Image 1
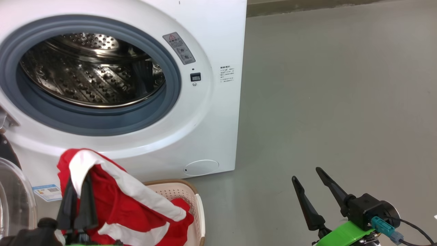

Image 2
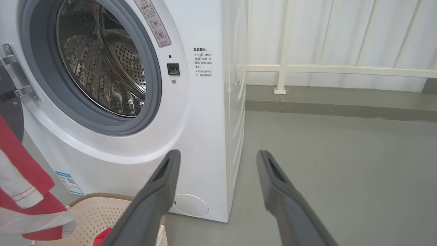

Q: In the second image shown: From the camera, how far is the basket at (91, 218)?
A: 542 mm
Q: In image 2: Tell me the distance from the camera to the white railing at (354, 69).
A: 1173 mm
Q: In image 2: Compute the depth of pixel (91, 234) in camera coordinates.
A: 543 mm
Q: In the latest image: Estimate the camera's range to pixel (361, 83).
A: 1304 mm
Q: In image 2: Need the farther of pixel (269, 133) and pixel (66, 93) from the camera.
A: pixel (269, 133)
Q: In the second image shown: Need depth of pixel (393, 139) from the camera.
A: 945 mm
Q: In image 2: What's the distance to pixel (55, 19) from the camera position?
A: 453 mm
